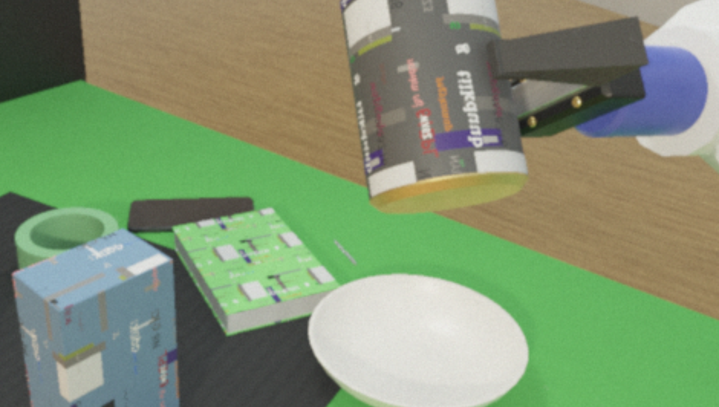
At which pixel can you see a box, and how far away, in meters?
(100, 352), 0.551 meters

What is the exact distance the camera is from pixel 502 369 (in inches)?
27.98

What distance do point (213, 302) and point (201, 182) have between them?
28.5cm

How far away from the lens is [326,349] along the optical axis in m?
0.71

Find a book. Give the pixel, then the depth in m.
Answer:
(253, 270), 0.813 m

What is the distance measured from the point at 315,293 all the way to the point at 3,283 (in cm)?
32.3

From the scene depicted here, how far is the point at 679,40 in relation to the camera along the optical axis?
46.0 centimetres

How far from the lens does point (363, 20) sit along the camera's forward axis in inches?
14.54

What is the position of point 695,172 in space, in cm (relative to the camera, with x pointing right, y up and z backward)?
(107.2, 10.4, -267.9)

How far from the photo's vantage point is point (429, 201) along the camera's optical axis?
0.38 m

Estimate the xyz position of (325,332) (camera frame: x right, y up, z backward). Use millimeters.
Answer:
(-32, -116, -728)

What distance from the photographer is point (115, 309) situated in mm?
548

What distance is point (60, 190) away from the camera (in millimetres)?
988

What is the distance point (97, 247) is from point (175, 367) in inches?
4.49

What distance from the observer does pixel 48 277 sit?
0.54 m

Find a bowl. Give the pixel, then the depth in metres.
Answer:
[418,345], 0.759 metres

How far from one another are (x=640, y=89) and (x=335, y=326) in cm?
41.3
